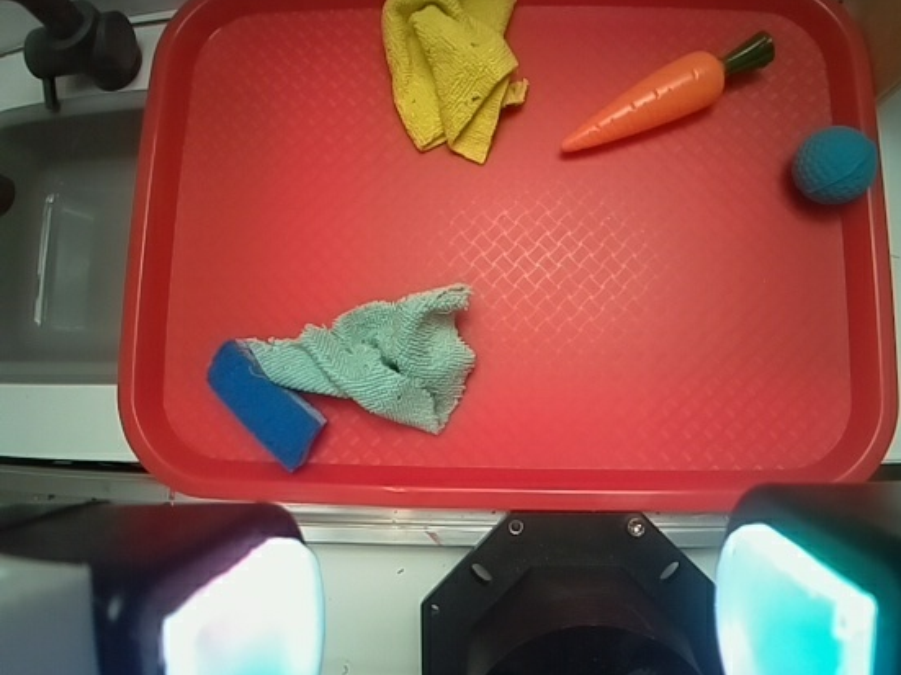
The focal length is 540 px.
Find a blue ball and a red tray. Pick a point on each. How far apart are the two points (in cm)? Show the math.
Blue ball: pixel (834, 167), depth: about 26.6 cm
Red tray: pixel (677, 326), depth: about 28.4 cm
Difference in the image plane: about 11.2 cm
Depth difference = 28.4 - 26.6 = 1.8 cm
Distance = sqrt(difference in the image plane^2 + depth difference^2) = sqrt(11.2^2 + 1.8^2) = 11.3 cm
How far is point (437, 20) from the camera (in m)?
0.272
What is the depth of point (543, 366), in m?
0.284
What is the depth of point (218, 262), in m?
0.296
